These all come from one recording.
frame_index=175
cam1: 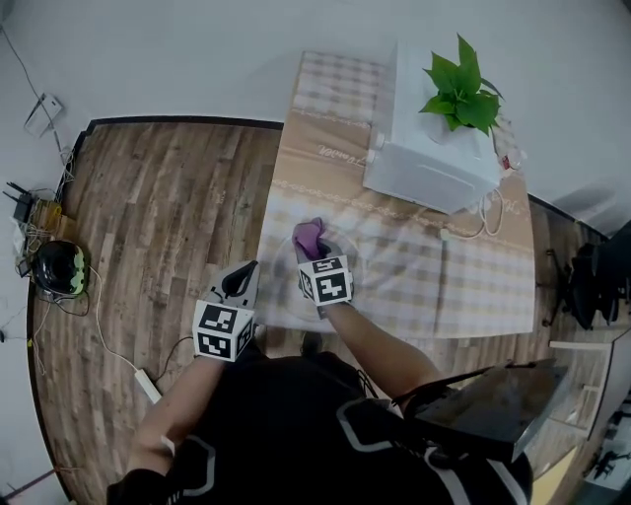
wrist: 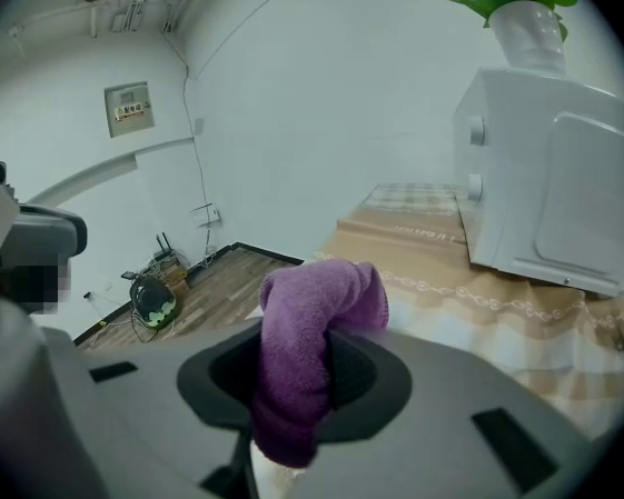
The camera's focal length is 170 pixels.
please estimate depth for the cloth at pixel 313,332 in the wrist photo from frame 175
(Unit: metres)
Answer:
0.076m
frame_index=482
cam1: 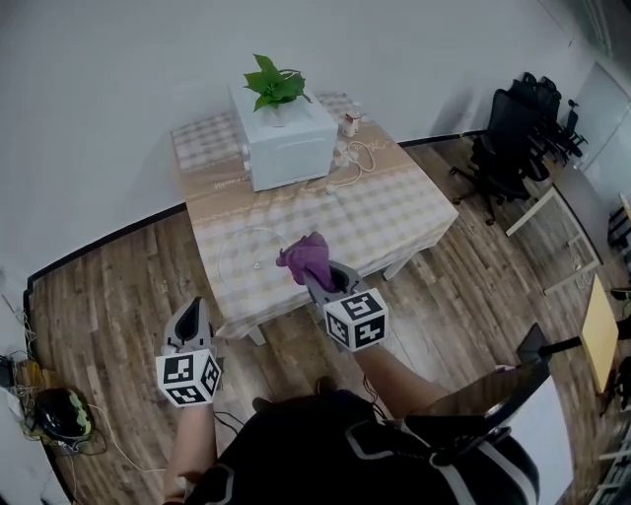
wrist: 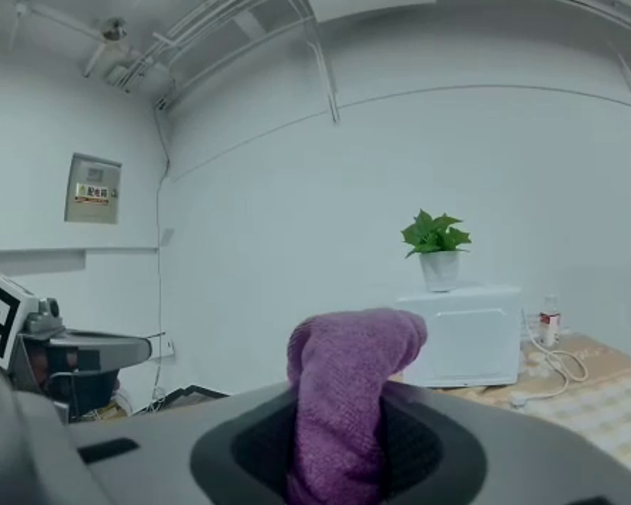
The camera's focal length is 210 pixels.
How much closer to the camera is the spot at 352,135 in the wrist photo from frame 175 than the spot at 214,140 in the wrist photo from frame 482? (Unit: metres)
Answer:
0.971m
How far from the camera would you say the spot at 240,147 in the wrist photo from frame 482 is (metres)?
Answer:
1.623m
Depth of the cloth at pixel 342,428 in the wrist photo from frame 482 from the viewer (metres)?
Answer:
0.064m
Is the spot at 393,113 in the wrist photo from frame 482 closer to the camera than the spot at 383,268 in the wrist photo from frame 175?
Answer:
No
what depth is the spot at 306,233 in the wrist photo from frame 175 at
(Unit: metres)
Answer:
1.327m
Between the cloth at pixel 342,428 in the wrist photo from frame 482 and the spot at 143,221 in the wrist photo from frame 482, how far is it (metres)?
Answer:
2.353m
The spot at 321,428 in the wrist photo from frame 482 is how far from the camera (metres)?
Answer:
0.066m
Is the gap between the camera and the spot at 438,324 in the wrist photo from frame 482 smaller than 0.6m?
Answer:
Yes
